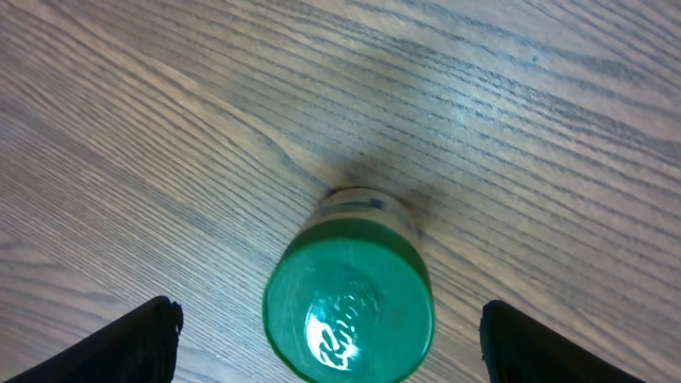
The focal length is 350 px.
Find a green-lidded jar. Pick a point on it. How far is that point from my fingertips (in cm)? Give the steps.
Where the fingertips would meet: pixel (336, 316), depth ≈ 9.5 cm
Green-lidded jar: pixel (348, 307), depth ≈ 12.3 cm
Forward = object depth − fingertip depth = 12.3 − 9.5 = 2.8 cm
Right of the fingertips ≈ 0.4 cm
Down from the fingertips ≈ 0.7 cm
Total distance = √(forward² + right² + down²) = √(2.8² + 0.4² + 0.7²) = 2.9 cm
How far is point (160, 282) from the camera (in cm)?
23.7
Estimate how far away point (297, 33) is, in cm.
18.9
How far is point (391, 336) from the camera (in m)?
0.122
